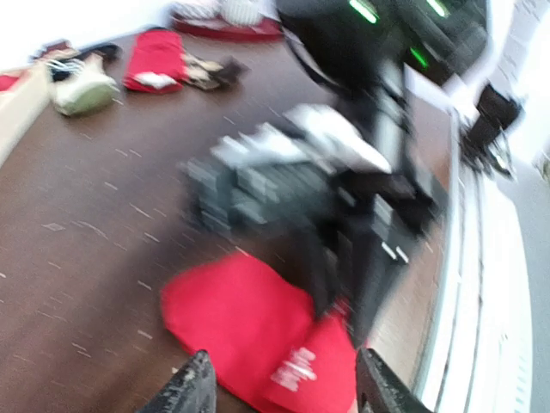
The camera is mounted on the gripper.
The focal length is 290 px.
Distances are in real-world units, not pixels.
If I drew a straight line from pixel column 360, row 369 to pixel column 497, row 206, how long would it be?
15.3 inches
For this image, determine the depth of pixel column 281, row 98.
15.3 inches
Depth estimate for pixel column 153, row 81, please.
12.5 inches
